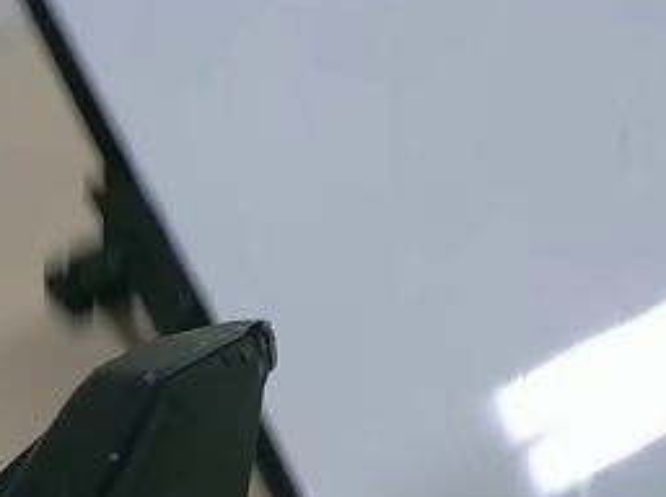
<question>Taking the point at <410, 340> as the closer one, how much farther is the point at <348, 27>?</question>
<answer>28mm</answer>
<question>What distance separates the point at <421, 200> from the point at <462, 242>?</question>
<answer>11mm</answer>
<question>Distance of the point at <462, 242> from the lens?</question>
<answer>185mm</answer>
